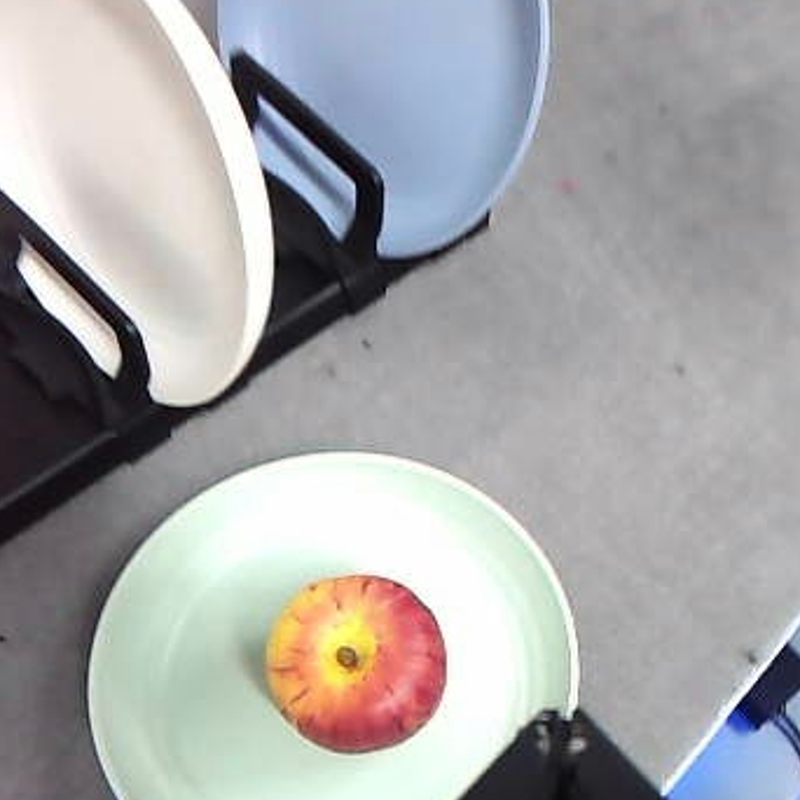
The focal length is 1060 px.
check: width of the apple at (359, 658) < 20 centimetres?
Yes.
